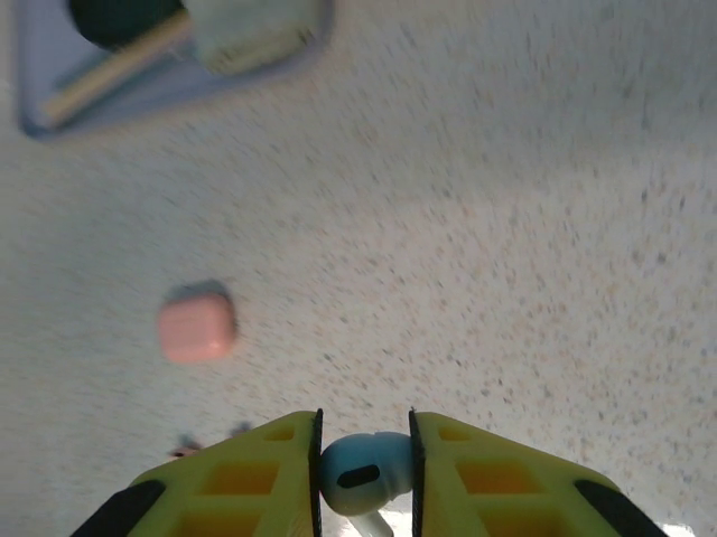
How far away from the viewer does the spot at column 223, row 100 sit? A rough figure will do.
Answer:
31 centimeters
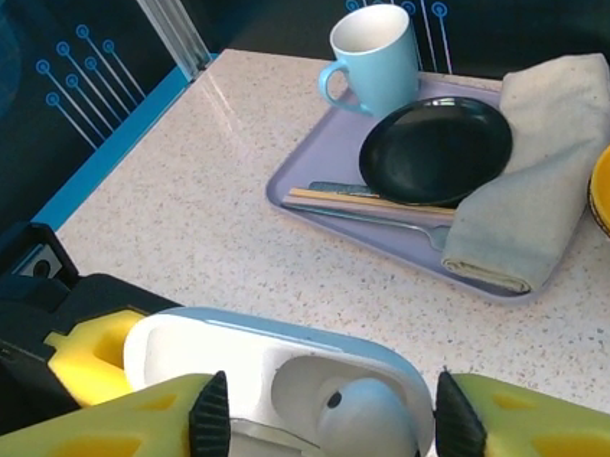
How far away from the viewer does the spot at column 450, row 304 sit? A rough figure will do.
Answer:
47 centimeters
